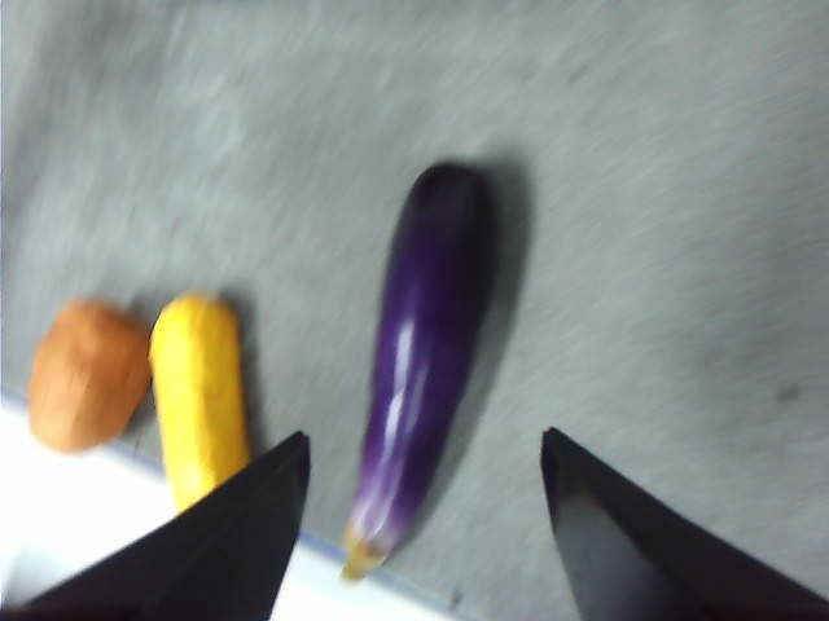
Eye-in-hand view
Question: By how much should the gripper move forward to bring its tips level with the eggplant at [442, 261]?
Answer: About 13.6 cm.

